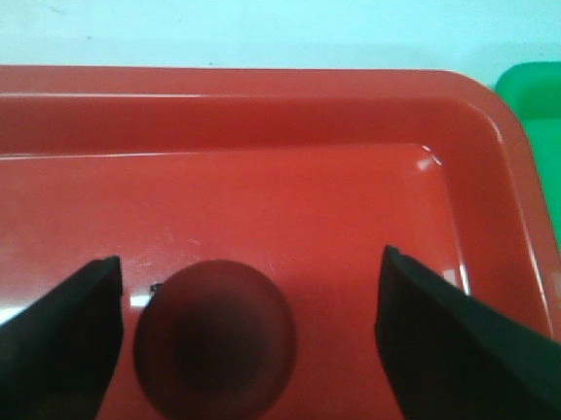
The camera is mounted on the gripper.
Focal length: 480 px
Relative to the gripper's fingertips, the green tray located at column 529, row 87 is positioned 13 centimetres to the right, 3 centimetres up and 12 centimetres forward.
